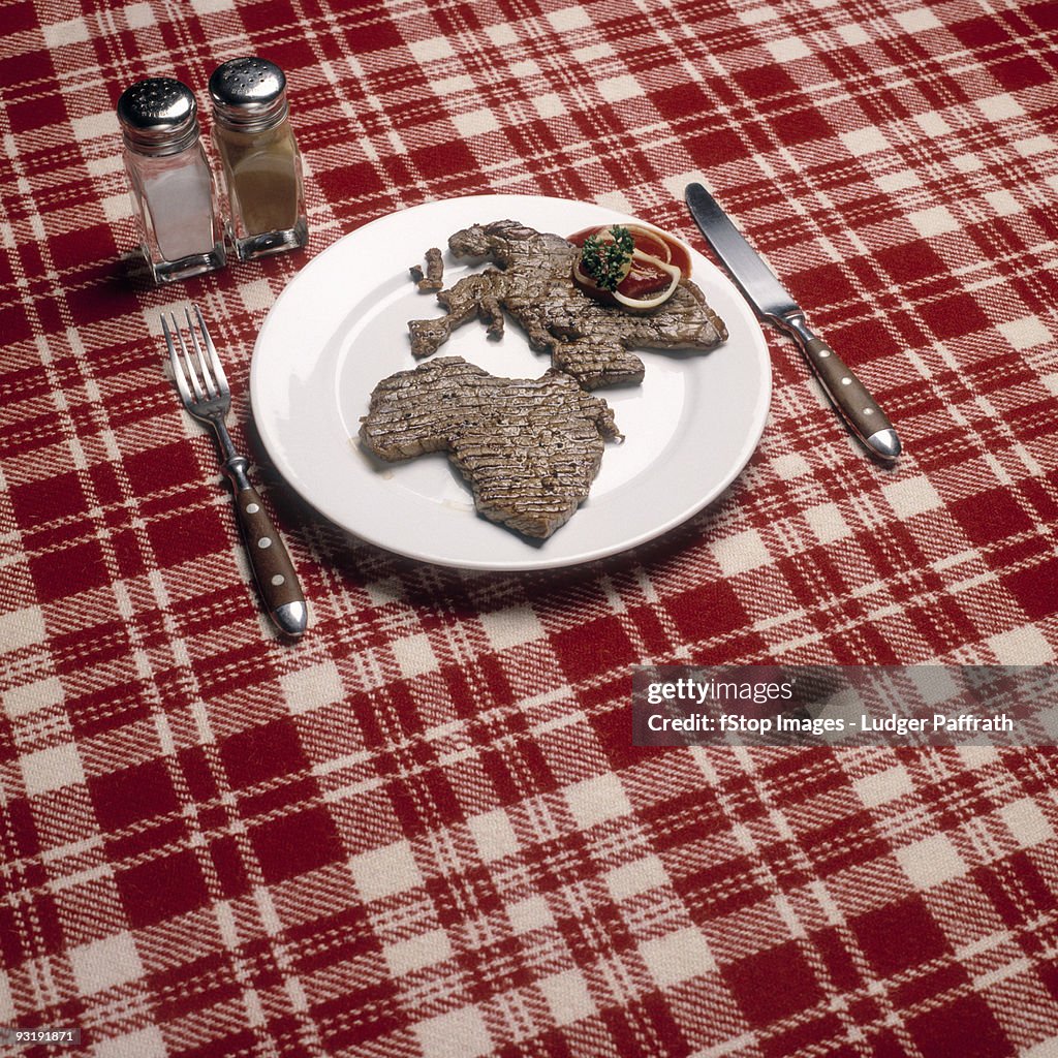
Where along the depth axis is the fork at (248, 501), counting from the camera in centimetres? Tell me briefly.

Depth: 73.2 centimeters.

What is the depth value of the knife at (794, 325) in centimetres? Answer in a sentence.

The camera is 81.2 centimeters from the knife at (794, 325).

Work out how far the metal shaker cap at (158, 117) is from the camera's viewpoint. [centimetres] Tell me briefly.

75.2 centimeters, roughly.

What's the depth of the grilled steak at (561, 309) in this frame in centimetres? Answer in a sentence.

It's about 77.5 centimeters away.

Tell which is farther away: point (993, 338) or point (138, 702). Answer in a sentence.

Point (993, 338) is the more distant one.

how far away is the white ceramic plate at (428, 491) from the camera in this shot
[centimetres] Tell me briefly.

Estimated at 72.5 centimeters.

